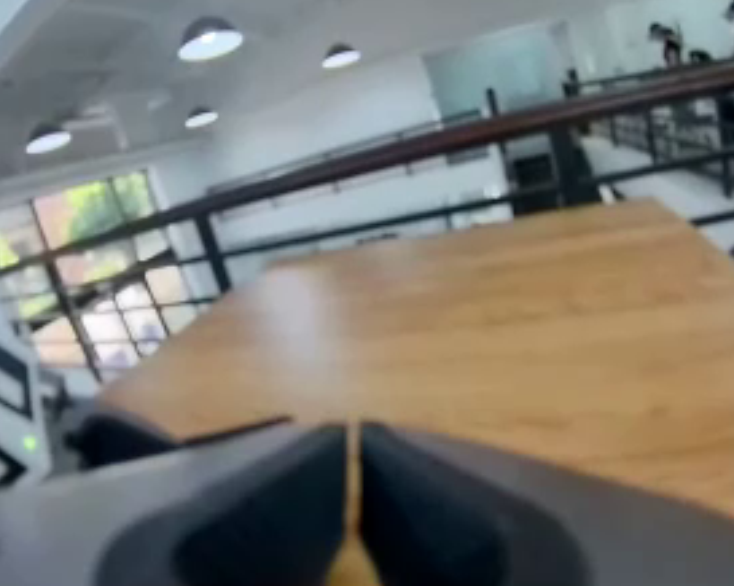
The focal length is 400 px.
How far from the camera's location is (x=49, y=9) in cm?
128.8

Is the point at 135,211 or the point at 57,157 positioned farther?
the point at 135,211

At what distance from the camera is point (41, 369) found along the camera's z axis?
20.7cm

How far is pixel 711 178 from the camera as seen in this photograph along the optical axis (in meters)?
2.409

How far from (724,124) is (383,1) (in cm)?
528.0

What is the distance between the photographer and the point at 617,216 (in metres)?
0.736

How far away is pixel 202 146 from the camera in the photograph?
6844mm

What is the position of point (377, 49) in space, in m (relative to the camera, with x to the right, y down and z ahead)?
(0.195, -3.852, 5.678)

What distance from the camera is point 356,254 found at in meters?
0.996

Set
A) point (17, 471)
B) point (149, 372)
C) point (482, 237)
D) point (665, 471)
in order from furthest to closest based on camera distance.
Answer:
point (482, 237) → point (149, 372) → point (665, 471) → point (17, 471)

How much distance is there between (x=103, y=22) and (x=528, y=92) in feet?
19.845

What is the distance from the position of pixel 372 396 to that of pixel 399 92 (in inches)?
252.59

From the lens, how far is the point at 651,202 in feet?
2.415

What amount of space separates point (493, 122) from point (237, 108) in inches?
265.27

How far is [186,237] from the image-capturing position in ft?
22.215

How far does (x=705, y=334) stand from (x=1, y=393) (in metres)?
0.582

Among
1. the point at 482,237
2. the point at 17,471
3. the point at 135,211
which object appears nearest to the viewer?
the point at 17,471

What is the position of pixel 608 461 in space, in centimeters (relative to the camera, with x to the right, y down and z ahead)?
(19.2, 13.9, 29.4)

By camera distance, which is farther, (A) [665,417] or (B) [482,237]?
(B) [482,237]

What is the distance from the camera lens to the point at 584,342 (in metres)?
0.435

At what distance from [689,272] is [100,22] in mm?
5683

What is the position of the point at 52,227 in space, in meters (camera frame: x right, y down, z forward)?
(-4.617, -0.826, 4.938)

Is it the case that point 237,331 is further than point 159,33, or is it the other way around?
point 159,33
